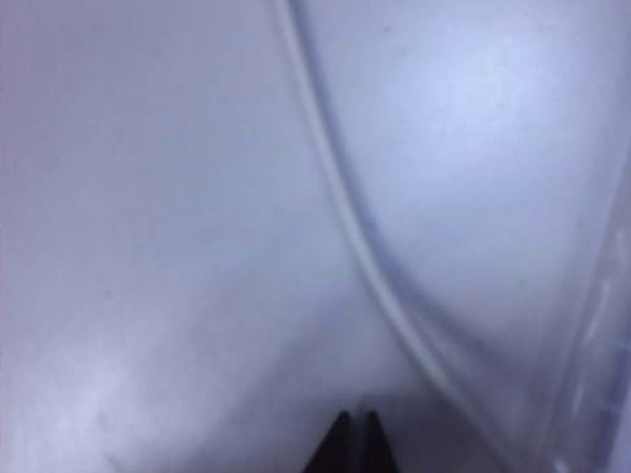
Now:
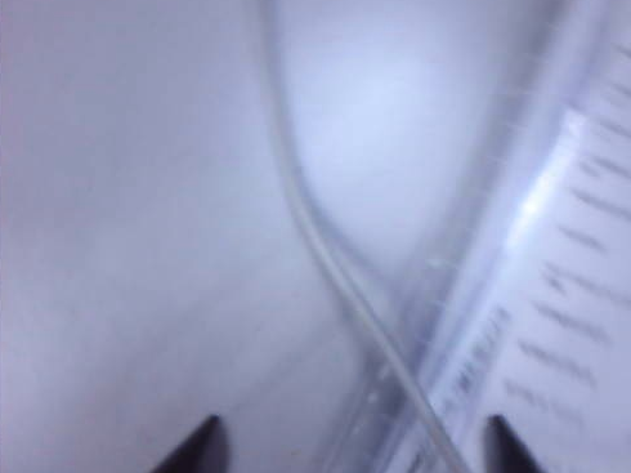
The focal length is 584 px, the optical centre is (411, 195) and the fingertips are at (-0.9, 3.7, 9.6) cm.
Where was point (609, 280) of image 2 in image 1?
out of view
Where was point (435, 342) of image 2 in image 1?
[614, 469]
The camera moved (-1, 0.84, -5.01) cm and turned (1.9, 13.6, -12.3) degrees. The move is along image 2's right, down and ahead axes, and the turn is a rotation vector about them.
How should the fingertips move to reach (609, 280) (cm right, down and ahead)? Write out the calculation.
In image 1: out of view, so can't triangulate
Depth by eye: about 15.6 cm
Right of the camera = (x - centre x) * depth / focal length = (609 - 411) * 15.6 / 584 = 5.3 cm
Down from the camera = (y - centre y) * depth / focal length = (280 - 195) * 15.6 / 584 = 2.3 cm
Offset = (right, down, depth) - fingertips = (5.3, 2.3, 15.6) - (-0.9, 3.7, 9.6) = (6.2, -1.4, 6.0) cm
Between the fingers? no
